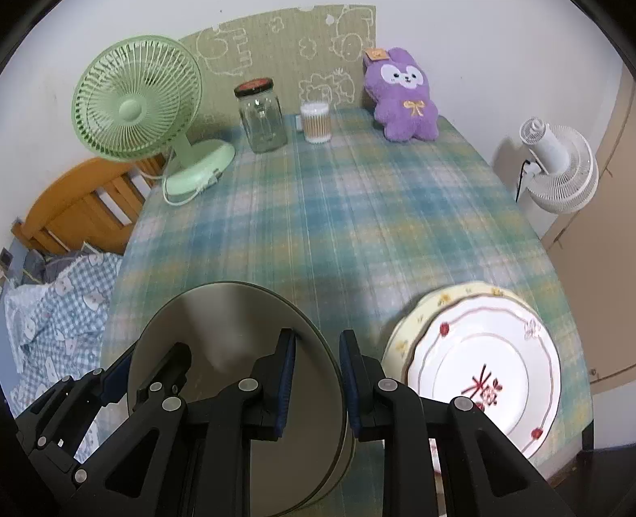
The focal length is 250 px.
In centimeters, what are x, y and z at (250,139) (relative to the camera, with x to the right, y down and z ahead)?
(-12.7, -23.0, 43.1)

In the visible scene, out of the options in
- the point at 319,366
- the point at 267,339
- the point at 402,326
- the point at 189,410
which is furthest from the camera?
the point at 402,326

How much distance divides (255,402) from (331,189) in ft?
1.114

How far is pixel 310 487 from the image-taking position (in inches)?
2.77

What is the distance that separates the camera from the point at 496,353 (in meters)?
0.188

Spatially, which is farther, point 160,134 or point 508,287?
point 160,134

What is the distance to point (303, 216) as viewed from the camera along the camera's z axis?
1.132ft

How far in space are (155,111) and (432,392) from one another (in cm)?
46.7

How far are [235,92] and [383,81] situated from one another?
273 millimetres

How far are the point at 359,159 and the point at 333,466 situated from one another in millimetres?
428

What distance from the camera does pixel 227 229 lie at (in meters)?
0.349

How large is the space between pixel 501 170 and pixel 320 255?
812 millimetres

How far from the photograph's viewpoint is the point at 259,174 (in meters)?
0.414

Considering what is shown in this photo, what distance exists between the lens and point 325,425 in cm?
8.8

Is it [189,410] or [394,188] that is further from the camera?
[394,188]

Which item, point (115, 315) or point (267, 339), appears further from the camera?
point (115, 315)

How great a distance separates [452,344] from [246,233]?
289 mm

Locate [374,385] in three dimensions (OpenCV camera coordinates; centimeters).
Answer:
(1.9, 4.3, 7.7)

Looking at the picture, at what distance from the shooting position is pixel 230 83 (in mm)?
425

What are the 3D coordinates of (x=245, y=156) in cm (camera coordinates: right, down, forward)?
(-14.3, -20.5, 45.6)

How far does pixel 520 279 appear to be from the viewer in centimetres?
25.5

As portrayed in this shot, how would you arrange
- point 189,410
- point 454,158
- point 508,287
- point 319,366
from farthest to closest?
point 454,158 > point 508,287 > point 319,366 > point 189,410

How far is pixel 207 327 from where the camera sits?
130 millimetres
